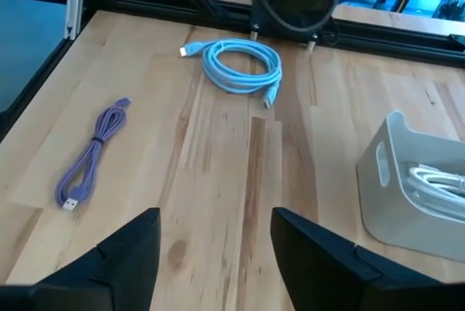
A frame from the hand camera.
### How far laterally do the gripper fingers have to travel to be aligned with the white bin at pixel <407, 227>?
0.204 metres to the right, approximately.

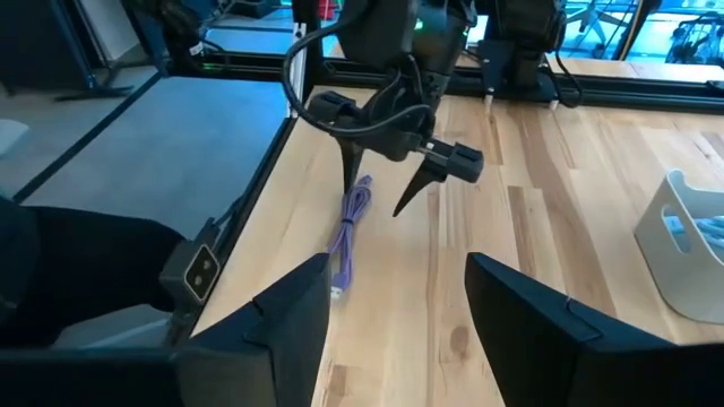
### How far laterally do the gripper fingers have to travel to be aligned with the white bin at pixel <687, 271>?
0.284 metres to the right, approximately.

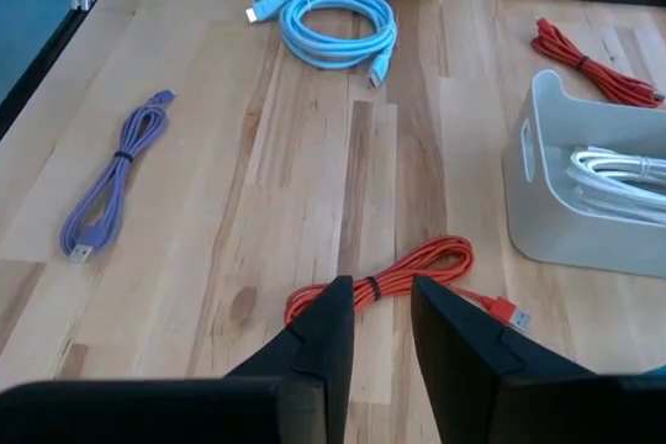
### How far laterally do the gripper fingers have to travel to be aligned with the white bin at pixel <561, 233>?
0.137 metres to the right, approximately.

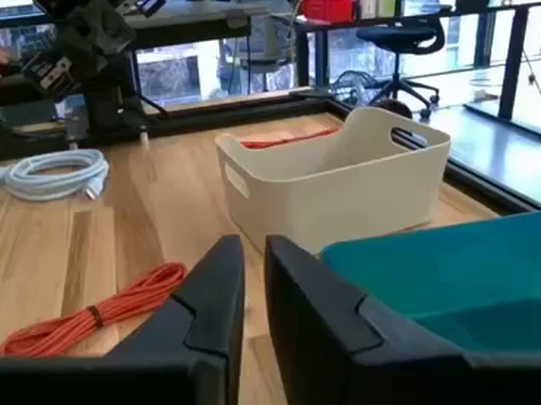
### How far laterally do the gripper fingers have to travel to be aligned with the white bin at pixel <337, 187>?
0.089 metres to the right, approximately.

